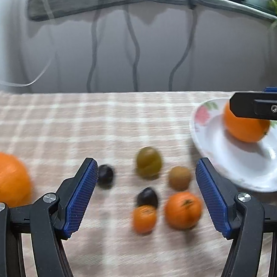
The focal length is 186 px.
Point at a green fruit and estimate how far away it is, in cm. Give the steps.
Location: (149, 162)
Edges: (135, 163), (162, 163)
Span in the image = 162 − 135 = 27 px
Actual span ≈ 3.0 cm
Depth = focal length × actual span / span in the image = 186 × 3.0 / 27 = 20.7 cm
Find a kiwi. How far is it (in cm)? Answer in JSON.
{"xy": [180, 178], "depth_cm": 18.8}
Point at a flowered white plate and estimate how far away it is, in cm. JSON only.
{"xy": [256, 169], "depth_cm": 21.3}
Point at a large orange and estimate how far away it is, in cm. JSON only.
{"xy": [246, 125], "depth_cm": 22.4}
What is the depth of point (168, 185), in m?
0.199
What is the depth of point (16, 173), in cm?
14.1
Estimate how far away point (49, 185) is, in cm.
18.0
